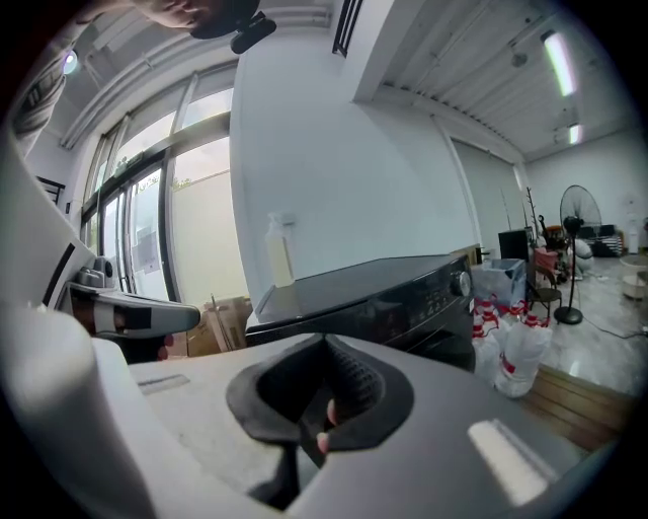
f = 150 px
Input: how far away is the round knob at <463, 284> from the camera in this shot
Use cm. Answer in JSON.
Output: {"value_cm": 30.0}
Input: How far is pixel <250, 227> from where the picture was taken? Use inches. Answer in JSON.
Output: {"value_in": 38.0}
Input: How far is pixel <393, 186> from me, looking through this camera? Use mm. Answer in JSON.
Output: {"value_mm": 1119}
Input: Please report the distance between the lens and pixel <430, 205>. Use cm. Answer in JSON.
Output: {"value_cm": 118.4}
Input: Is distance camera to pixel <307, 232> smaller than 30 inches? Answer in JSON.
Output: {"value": false}
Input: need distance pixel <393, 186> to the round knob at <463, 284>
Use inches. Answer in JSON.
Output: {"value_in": 42.4}
